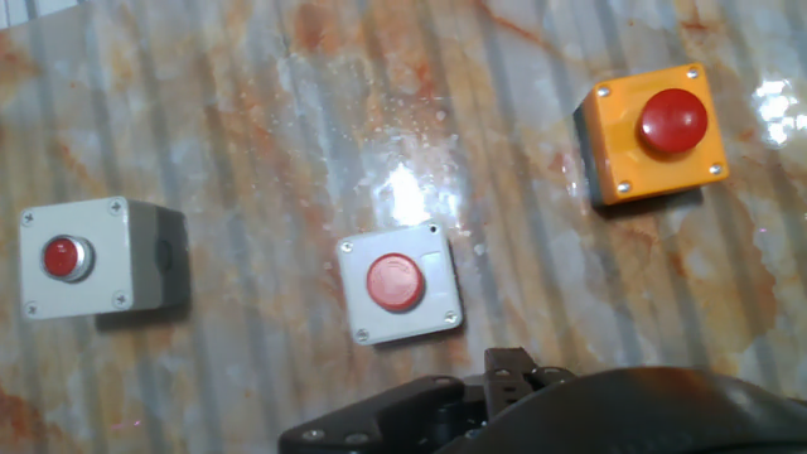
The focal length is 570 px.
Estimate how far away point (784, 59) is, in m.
0.432
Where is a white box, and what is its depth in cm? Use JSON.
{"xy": [135, 233], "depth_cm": 37.6}
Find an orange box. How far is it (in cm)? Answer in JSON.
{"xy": [651, 143], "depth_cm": 35.3}
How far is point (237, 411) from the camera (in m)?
0.435
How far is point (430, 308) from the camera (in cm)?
36.4
